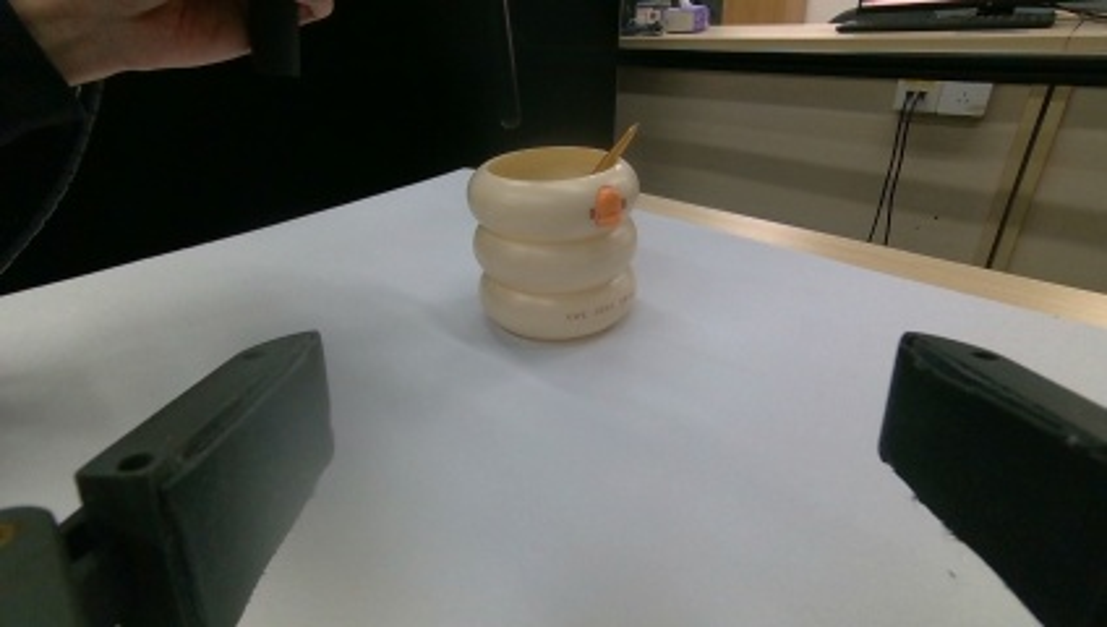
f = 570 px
[request] Does the cream holder at <554, 239> measure wider than 5 cm across?
[reply] yes
